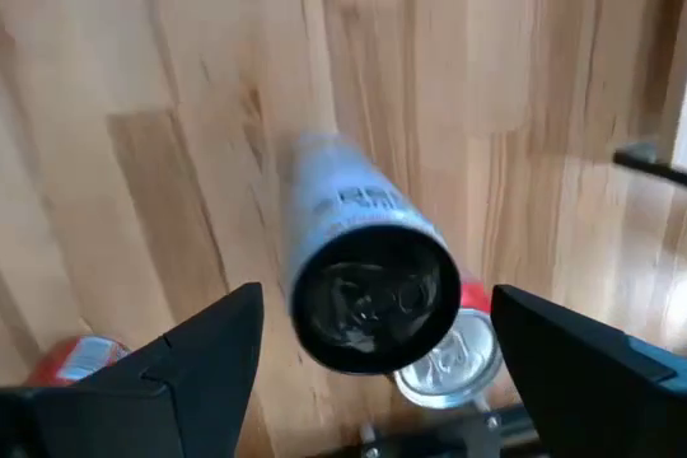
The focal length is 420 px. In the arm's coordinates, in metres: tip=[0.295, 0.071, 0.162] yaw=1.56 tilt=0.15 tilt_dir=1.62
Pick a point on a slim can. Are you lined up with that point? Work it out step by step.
Slim can: pixel (373, 277)
Where the gripper would land: (374, 271)
Offset right in the picture: about -0.001 m
Offset up in the picture: about -0.002 m
Picture right, in the arm's axes = (cos(yaw), sin(yaw)) = (cos(1.56), sin(1.56)) = (0.011, 1.000)
Picture up, in the arm's axes = (-sin(yaw), cos(yaw)) = (-1.000, 0.011)
Move = offset right * picture right + offset up * picture up = -0.001 * (0.011, 1.000) + (-0.002) * (-1.000, 0.011) = (0.002, -0.001) m
Target = tip + move = (0.295, 0.071) + (0.002, -0.001) = (0.297, 0.070) m
Length of the move = sqrt(0.002^2 + (-0.001)^2) = 0.002 m
Lined up (within 0.02 m)? 0.002 < 0.02, so yes
